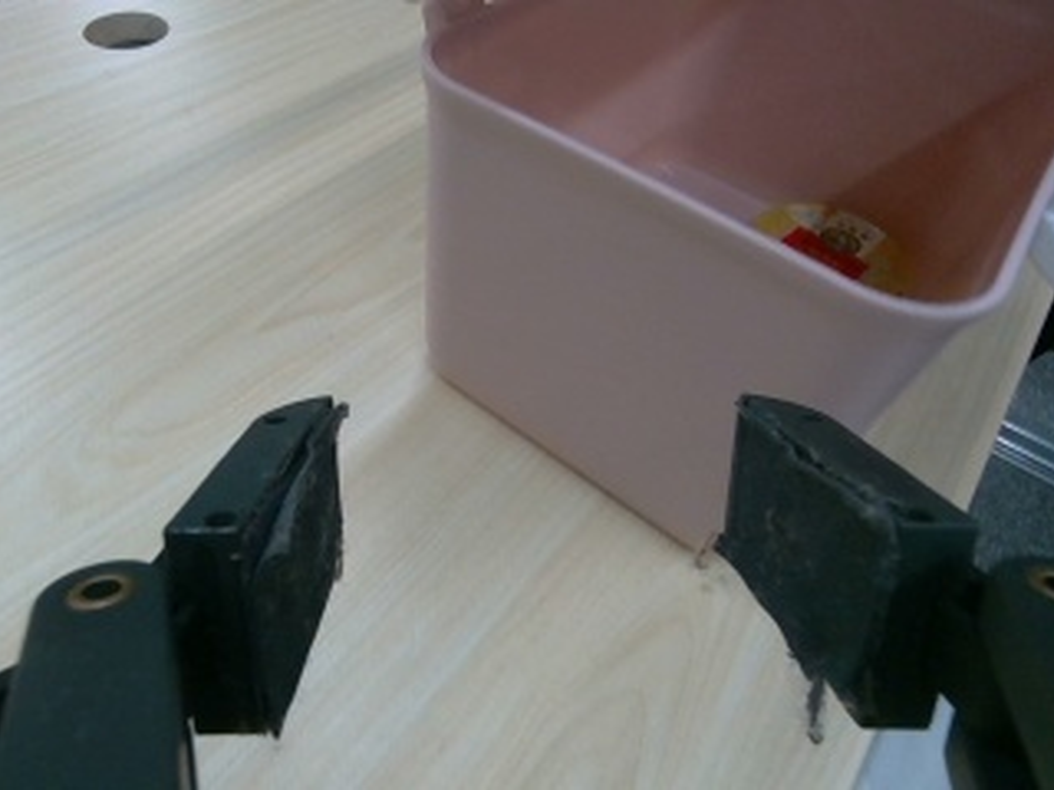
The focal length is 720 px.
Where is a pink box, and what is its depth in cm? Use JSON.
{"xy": [643, 120], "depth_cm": 35.3}
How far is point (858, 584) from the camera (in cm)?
7.6
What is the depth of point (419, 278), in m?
0.322
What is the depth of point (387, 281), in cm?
31.9
